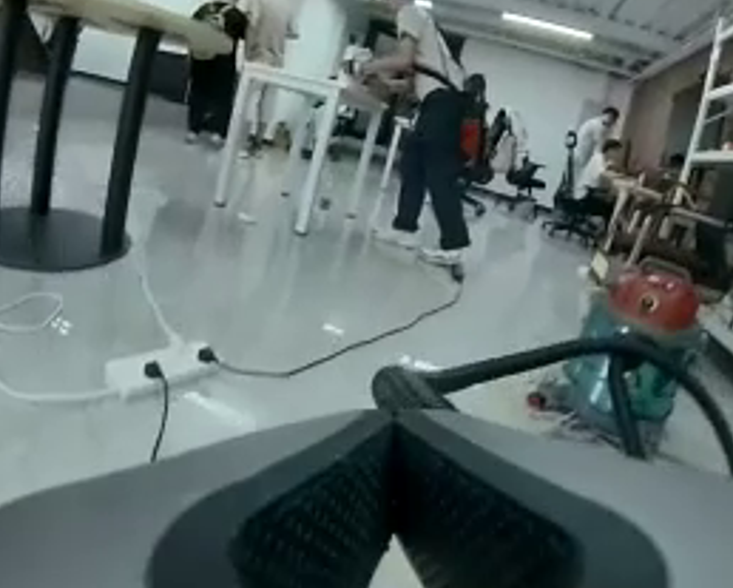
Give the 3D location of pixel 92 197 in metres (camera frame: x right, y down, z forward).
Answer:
(-1.271, -0.395, 1.775)

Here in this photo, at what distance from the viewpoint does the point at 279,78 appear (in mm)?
1936

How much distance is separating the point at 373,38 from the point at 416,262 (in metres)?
4.664

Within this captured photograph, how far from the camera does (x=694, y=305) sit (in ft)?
3.154

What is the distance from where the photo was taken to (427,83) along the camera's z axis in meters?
2.061

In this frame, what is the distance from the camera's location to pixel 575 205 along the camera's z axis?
421.7cm

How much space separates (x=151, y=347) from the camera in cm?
98.5

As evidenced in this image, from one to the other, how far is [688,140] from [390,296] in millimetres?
3241

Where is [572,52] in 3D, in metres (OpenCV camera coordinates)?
(2.830, -3.190, 4.834)

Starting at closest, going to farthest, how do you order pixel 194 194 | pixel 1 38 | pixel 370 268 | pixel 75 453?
pixel 75 453 < pixel 1 38 < pixel 370 268 < pixel 194 194

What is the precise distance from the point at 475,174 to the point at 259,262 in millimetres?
3282

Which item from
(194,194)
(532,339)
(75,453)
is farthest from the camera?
(194,194)

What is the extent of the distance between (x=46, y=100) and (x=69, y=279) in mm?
716

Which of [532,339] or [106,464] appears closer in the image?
[106,464]

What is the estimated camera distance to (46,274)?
3.613ft

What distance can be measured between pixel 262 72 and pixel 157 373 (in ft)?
5.520

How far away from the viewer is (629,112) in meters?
5.059

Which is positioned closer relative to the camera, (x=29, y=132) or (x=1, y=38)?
(x=1, y=38)

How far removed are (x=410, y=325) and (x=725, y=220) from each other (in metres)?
1.411

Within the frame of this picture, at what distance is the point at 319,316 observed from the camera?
4.546 feet

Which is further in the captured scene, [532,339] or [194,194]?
[194,194]

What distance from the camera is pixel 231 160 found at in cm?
214.8

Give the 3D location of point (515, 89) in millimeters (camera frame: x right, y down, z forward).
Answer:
(2060, -2748, 5206)
